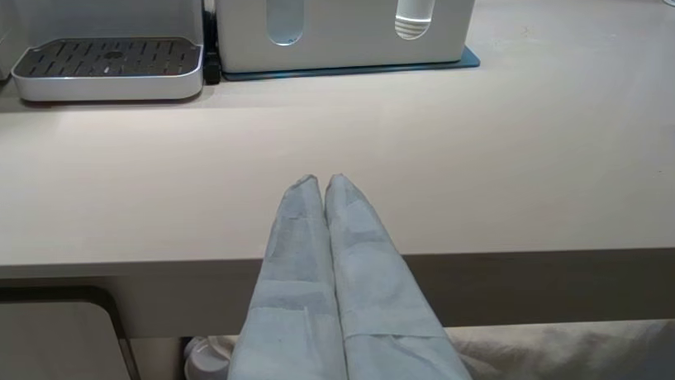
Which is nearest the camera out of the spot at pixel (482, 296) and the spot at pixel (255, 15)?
spot at pixel (482, 296)
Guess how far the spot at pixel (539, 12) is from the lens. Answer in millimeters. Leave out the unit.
802
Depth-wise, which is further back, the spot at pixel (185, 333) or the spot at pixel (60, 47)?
spot at pixel (60, 47)
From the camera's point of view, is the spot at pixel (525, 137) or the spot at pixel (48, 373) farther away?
spot at pixel (525, 137)
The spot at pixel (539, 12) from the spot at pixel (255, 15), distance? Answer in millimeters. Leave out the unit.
443
